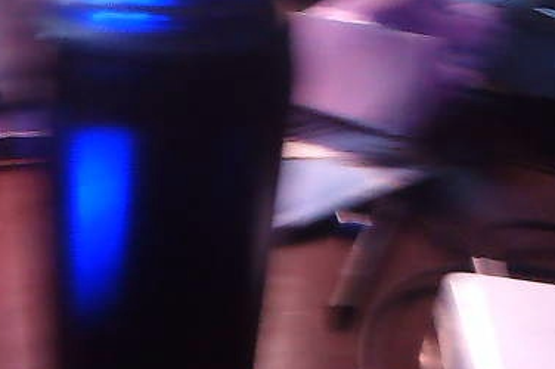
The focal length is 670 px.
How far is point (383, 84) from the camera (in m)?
0.412
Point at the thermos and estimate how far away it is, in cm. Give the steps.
Pixel: (160, 211)
Opposite edges: (51, 197), (274, 200)
Size in the image = √((274 - 51)² + (200 - 197)²) = 223 px
Actual size ≈ 5.1 cm
Depth = focal length × actual size / size in the image = 670 × 5.1 / 223 = 15.3 cm
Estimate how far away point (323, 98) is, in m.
0.443
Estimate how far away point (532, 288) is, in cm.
29.8
